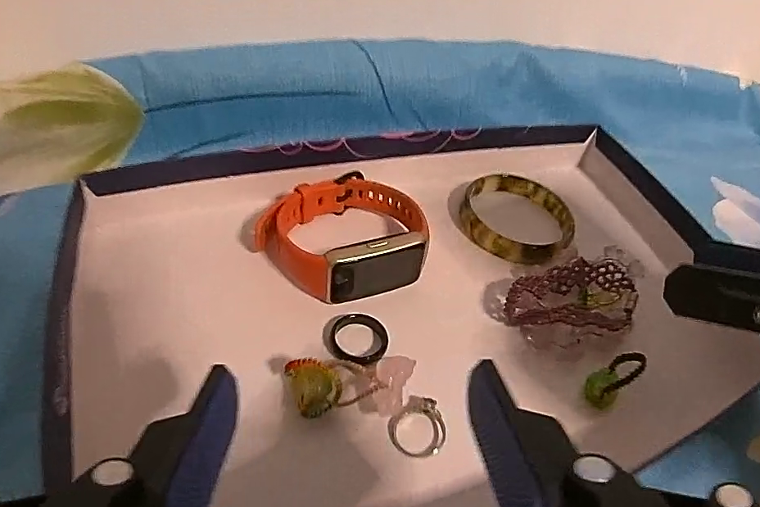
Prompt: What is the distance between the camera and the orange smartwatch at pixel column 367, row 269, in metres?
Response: 0.20

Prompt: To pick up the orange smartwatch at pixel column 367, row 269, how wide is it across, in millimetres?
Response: 71

